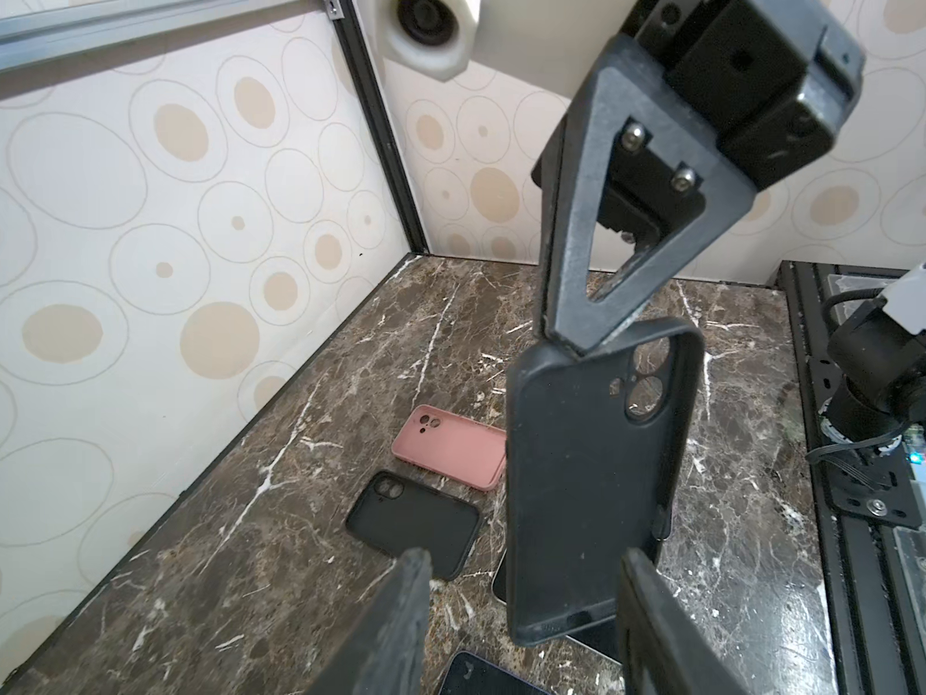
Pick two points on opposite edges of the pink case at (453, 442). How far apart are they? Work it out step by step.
True size ≈ 7.4 cm
Edge pixels: (442, 474), (463, 416)
Size in pixels = √((463 - 442)² + (474 - 416)²) = 62 px
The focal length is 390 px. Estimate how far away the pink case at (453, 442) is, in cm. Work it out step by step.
Distance from the camera = focal length × true size / size in pixels = 390 × 7.4 / 62 = 46.5 cm
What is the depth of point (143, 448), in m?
0.489
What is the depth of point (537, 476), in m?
0.142
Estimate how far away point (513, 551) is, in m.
0.157
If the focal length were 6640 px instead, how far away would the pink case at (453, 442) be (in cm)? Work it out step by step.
Distance from the camera = focal length × true size / size in pixels = 6640 × 7.4 / 62 = 792.5 cm
